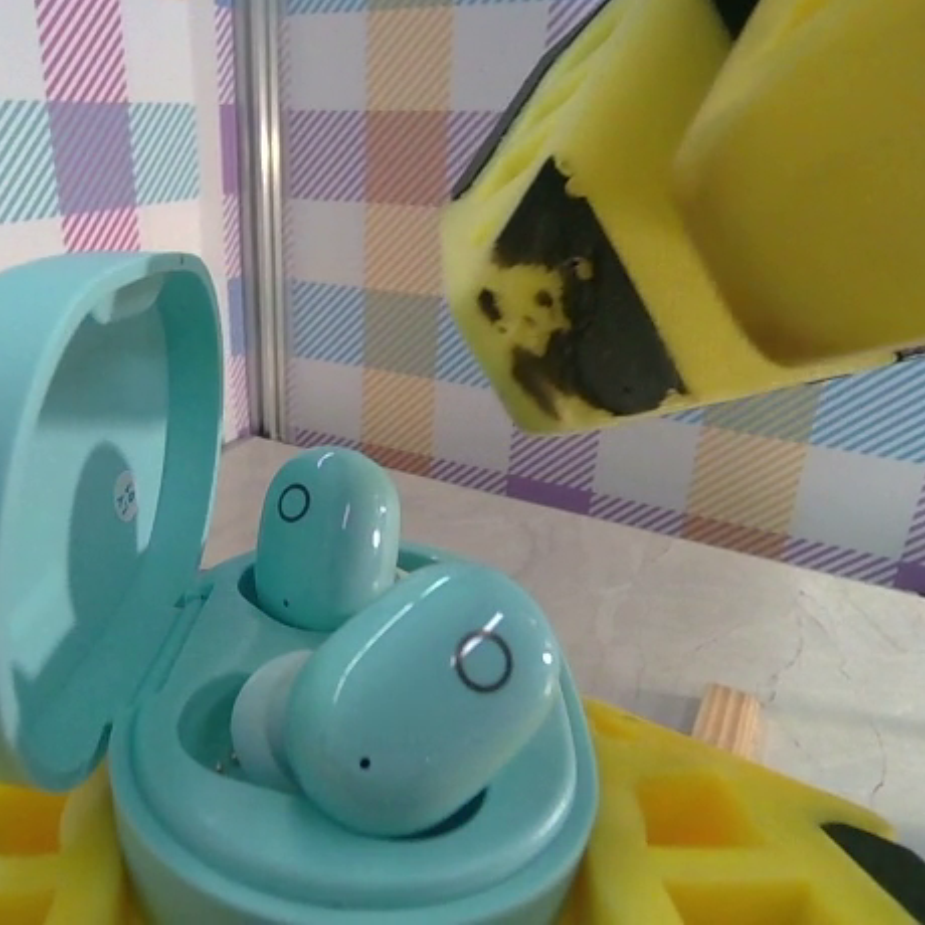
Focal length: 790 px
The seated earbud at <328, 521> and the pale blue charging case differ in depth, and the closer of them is the pale blue charging case.
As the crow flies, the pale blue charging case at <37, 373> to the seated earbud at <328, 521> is 4 centimeters.
